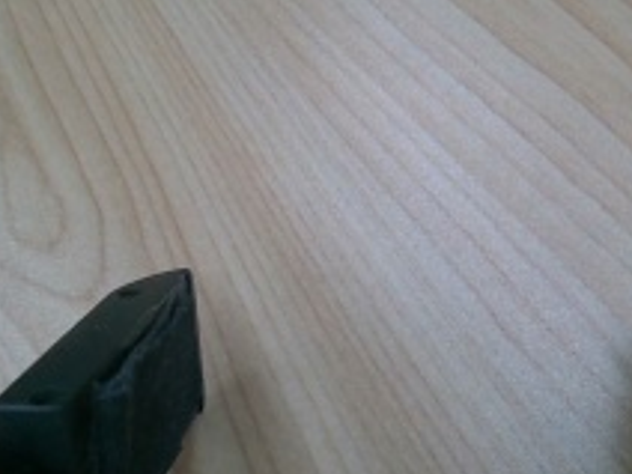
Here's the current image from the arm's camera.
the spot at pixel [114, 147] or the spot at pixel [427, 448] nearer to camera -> the spot at pixel [427, 448]
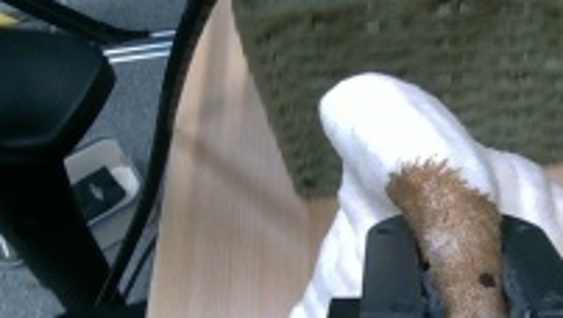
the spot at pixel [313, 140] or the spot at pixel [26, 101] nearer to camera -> the spot at pixel [313, 140]
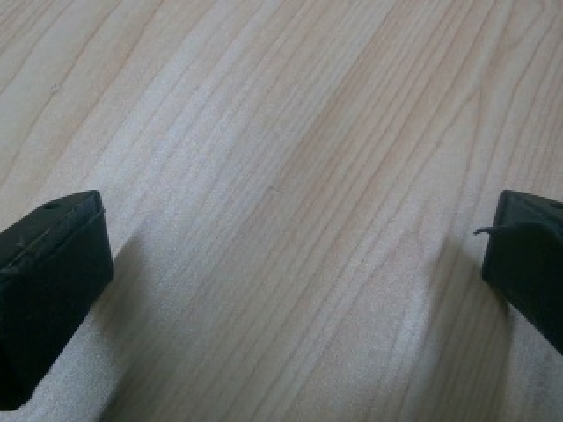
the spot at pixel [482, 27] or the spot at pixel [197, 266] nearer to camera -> the spot at pixel [197, 266]
